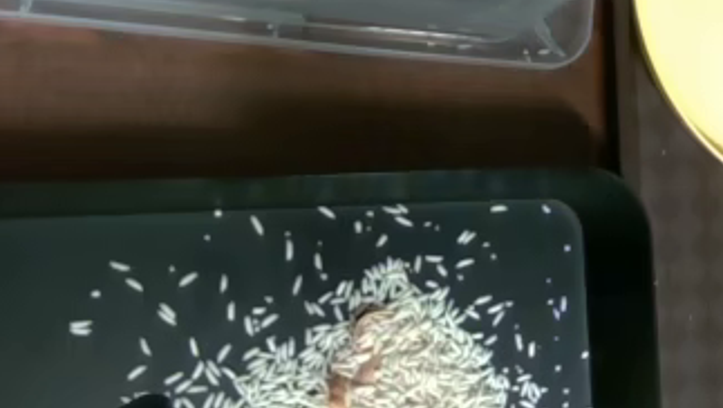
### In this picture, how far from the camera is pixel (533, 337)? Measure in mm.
276 mm from the camera.

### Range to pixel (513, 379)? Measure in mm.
Looks like 275 mm.

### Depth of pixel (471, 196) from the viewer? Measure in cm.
Pixel (471, 196) sits about 27.3 cm away.

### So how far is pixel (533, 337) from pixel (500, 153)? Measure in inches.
Approximately 2.9 in.

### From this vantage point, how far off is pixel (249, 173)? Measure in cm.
Its depth is about 27.5 cm.

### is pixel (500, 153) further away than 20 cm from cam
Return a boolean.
true

